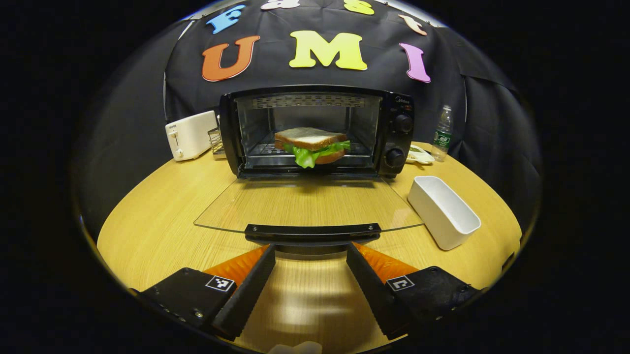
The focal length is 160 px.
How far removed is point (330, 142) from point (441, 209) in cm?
19.6

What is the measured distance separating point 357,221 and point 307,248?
0.291 feet

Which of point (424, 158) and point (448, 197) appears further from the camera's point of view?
point (424, 158)

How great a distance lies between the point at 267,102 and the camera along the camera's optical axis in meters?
0.218

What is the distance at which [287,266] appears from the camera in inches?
5.56

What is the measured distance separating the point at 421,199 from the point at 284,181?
236 mm

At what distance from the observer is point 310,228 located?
0.147 m

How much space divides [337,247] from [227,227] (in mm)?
149

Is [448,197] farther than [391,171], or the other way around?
[391,171]

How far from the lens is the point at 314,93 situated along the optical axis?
0.202m

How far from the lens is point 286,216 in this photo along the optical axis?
210mm

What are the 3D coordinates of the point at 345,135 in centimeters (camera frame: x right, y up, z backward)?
(5.7, 9.0, -26.1)

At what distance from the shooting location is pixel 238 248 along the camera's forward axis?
6.19 inches

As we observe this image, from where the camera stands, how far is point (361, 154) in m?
0.282

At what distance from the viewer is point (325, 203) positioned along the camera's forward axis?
234 millimetres

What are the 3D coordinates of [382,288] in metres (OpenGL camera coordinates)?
(0.040, -0.071, -0.063)

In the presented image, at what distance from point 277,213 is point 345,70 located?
2.091ft

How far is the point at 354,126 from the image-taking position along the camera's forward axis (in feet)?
1.193

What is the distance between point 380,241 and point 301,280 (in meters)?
0.106

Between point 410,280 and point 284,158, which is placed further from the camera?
point 284,158

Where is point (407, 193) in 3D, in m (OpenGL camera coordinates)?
(0.171, -0.026, -0.250)

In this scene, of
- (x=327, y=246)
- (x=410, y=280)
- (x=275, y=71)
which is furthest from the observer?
(x=275, y=71)

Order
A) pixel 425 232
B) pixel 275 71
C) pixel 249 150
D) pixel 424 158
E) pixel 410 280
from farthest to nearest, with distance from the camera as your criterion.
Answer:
pixel 275 71 → pixel 424 158 → pixel 249 150 → pixel 425 232 → pixel 410 280
